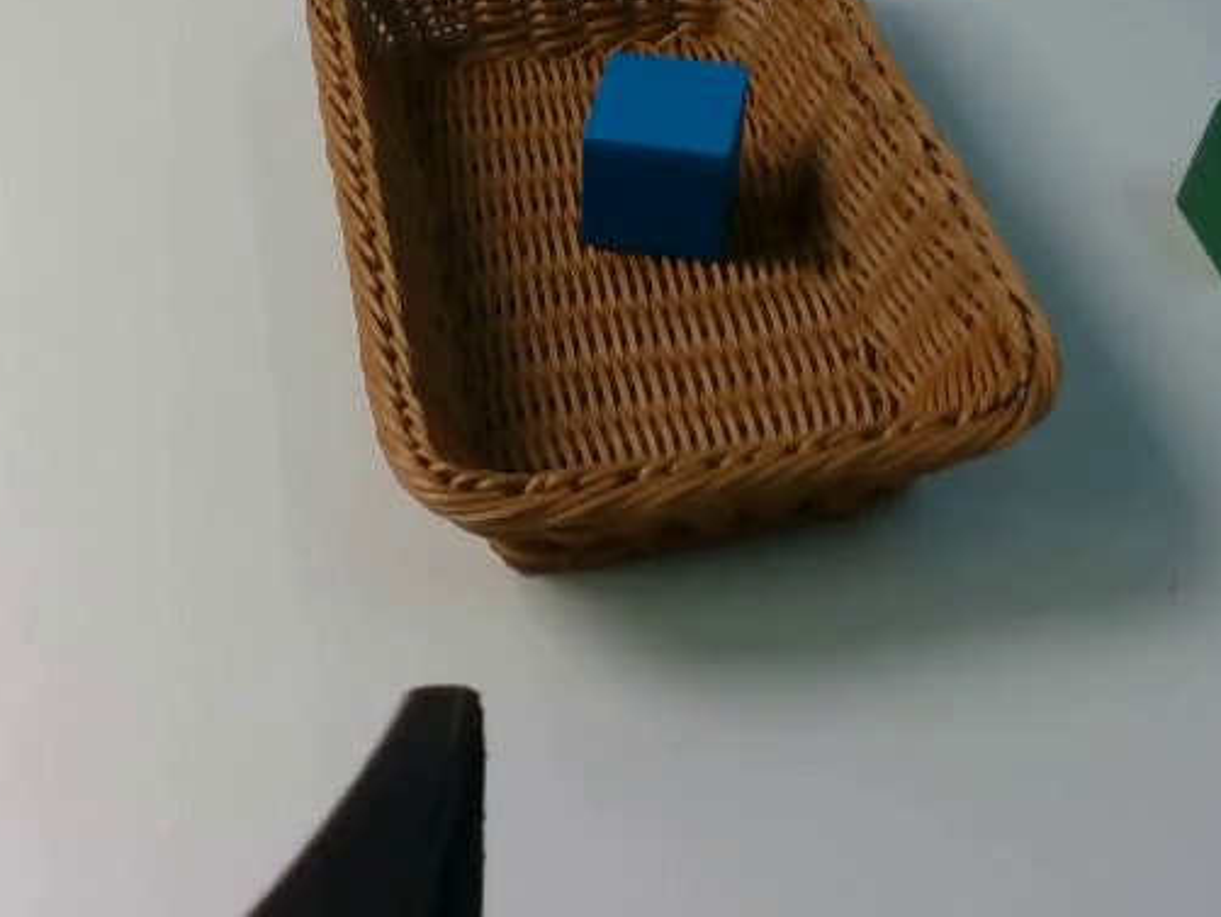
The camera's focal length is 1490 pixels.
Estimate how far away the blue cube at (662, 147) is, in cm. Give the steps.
Real span ≈ 6.9 cm
Opposite edges: (651, 256), (671, 60)
Apparent span = √((671 − 651)² + (256 − 60)²) = 197 px
Depth = focal length × real span / apparent span = 1490 × 6.9 / 197 = 52.2 cm
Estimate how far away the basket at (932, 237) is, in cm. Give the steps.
Real span ≈ 19.8 cm
Opposite edges: (350, 264), (950, 152)
Apparent span = √((950 − 350)² + (264 − 152)²) = 610 px
Depth = focal length × real span / apparent span = 1490 × 19.8 / 610 = 48.4 cm
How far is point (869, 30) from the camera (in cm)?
53.6
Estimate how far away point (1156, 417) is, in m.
0.504
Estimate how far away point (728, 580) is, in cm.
46.3
